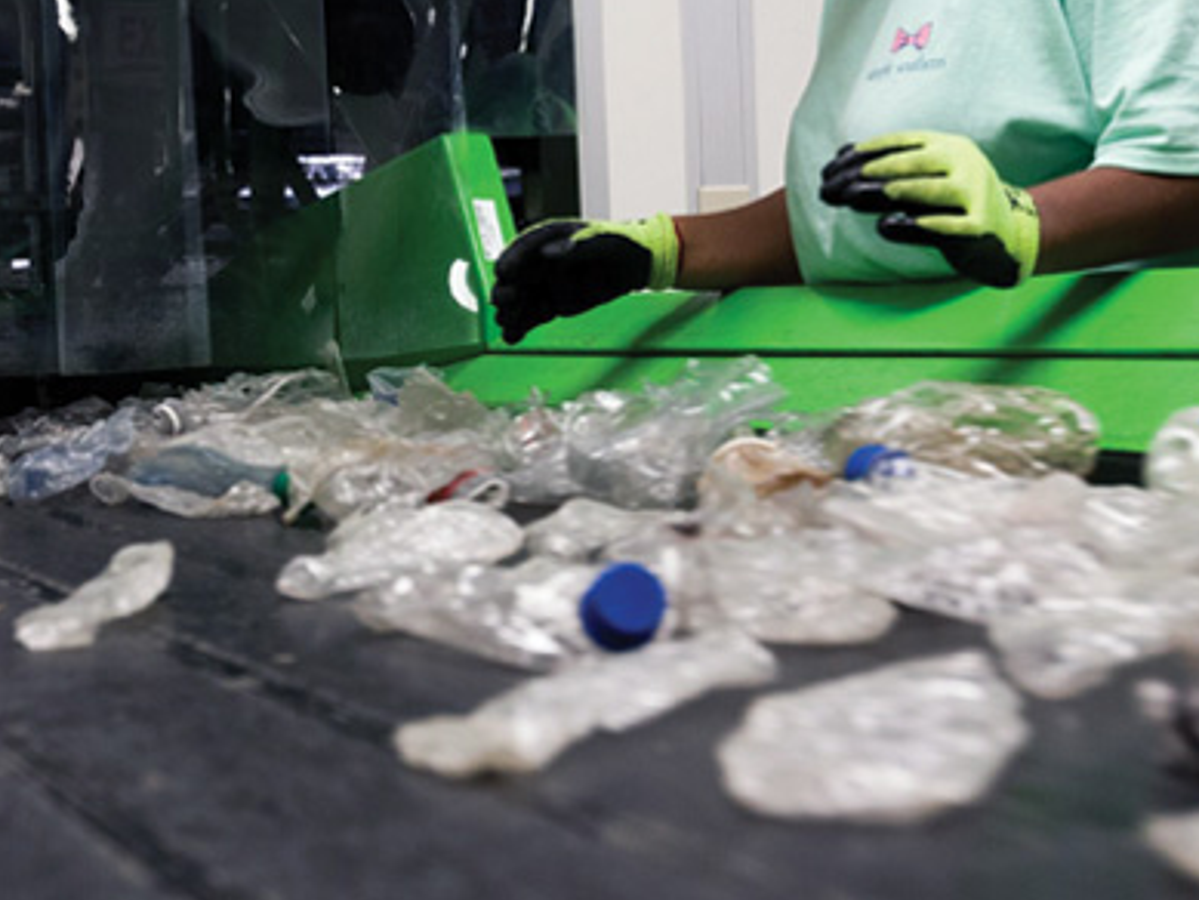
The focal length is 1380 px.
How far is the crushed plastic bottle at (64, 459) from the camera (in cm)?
140.2
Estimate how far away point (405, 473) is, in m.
1.14
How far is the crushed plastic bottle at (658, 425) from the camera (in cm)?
116.6
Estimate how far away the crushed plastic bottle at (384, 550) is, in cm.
90.0
